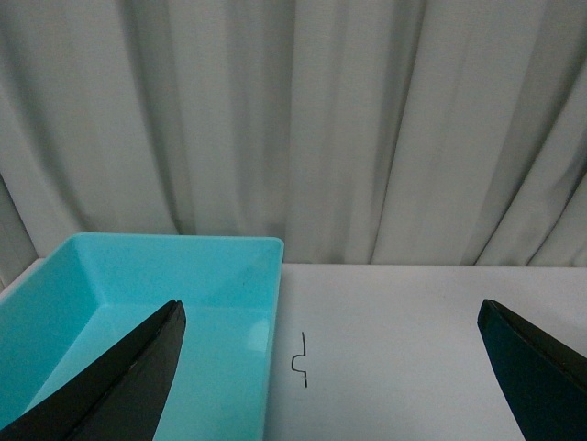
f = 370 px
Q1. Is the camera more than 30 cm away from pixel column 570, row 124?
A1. Yes

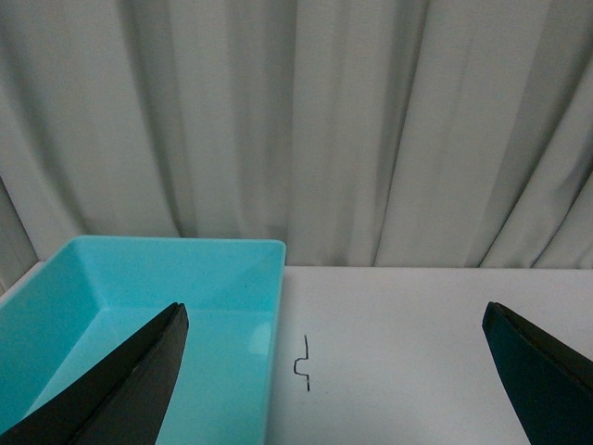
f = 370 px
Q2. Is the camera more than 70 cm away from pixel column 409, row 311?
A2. No

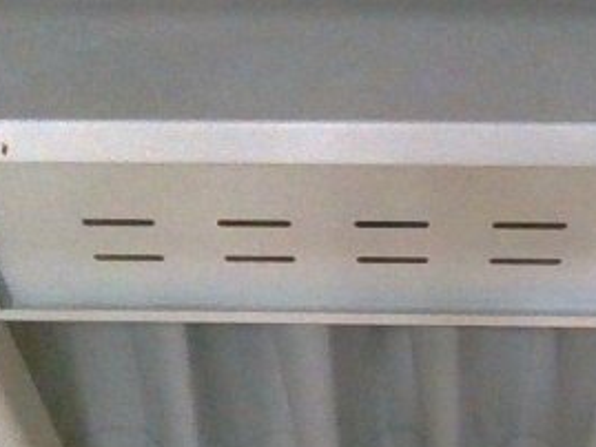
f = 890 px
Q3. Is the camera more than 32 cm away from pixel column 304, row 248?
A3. Yes

